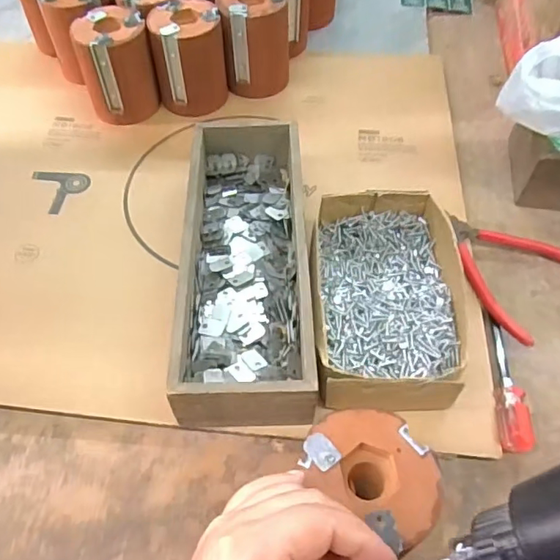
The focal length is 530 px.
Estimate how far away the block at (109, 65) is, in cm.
59.3
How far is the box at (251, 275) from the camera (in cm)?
45.5
